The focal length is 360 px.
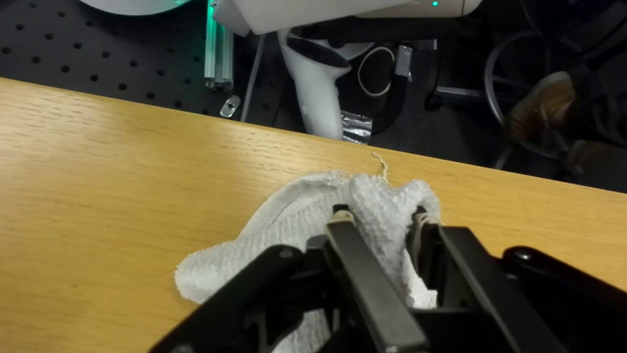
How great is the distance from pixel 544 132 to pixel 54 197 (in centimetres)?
121.2

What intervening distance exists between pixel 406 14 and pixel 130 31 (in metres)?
0.27

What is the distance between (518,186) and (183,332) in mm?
289

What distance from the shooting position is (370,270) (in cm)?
10.1

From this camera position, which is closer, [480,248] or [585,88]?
[480,248]

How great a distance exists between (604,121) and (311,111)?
80.8 cm

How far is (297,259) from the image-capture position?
113 mm

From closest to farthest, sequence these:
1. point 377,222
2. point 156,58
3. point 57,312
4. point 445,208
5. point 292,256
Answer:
point 292,256 → point 377,222 → point 57,312 → point 445,208 → point 156,58

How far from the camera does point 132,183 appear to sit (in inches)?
9.67

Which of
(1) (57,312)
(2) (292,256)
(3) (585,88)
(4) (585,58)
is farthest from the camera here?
(4) (585,58)

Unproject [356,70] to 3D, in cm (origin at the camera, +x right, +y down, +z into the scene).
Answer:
(4.4, -11.4, 37.9)

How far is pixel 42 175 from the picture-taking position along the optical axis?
0.24 meters

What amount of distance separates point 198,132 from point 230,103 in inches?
4.14

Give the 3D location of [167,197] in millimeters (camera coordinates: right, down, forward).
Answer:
(-102, 13, 248)

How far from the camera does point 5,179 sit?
0.23 meters

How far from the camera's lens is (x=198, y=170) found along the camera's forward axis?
0.26 m

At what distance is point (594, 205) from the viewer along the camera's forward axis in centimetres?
30.0

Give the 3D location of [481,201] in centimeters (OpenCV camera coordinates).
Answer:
(13.1, 1.8, 28.3)

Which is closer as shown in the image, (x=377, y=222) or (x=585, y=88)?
(x=377, y=222)

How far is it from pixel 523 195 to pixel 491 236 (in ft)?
0.15

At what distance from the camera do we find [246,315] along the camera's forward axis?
3.40 inches

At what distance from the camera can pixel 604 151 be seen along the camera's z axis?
116.2 cm

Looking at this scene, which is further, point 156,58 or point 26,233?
point 156,58
